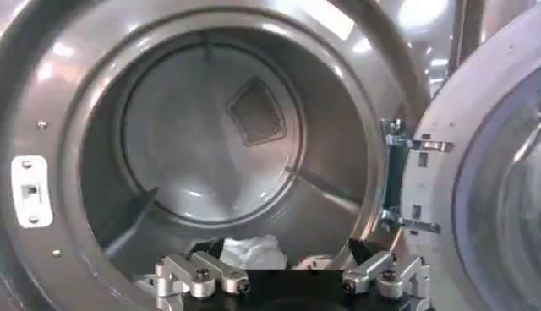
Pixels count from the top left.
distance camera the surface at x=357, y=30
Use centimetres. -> Approximately 17.5cm.
